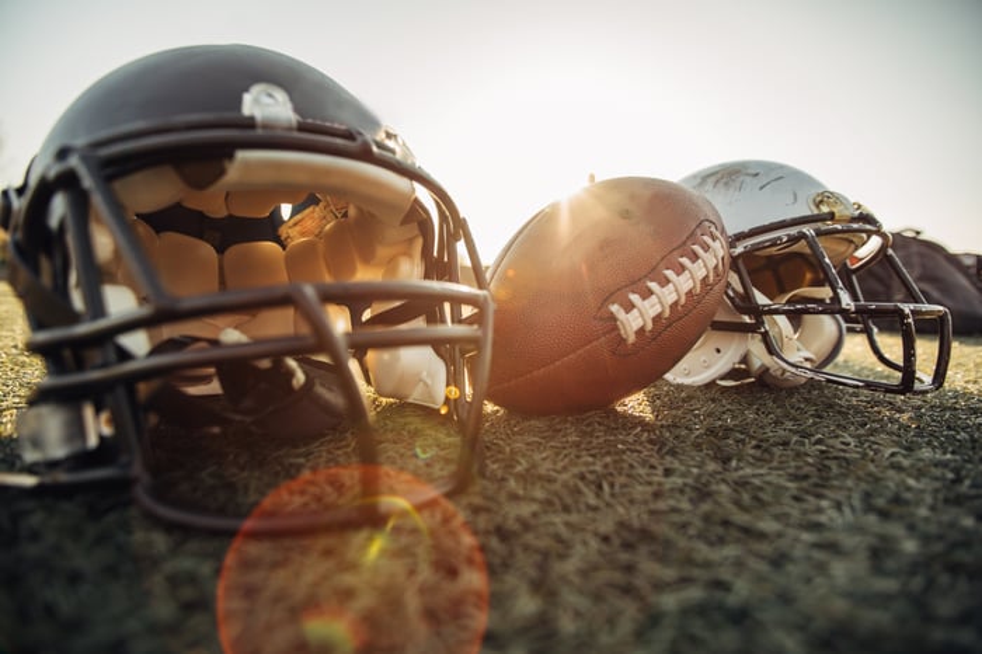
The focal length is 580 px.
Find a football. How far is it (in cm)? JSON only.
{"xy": [603, 295], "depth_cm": 45.1}
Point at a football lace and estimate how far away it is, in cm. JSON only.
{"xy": [672, 288], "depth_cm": 45.3}
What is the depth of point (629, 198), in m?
0.491
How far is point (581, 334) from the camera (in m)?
0.451
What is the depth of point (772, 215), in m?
0.606
